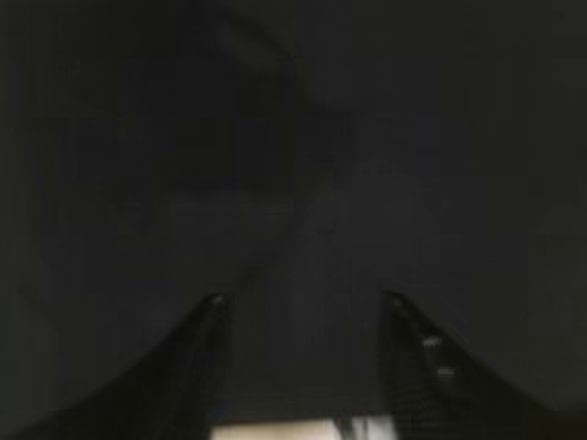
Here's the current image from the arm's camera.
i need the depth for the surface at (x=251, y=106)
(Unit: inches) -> The depth is 8.9 inches.
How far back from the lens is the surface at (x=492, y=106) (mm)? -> Around 225 millimetres.
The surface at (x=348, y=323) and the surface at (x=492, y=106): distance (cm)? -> Roughly 13.2 centimetres.
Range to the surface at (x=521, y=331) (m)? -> Close to 0.238 metres.
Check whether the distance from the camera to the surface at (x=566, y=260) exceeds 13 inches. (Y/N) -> N.
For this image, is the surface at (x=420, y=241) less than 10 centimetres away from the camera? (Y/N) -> N.
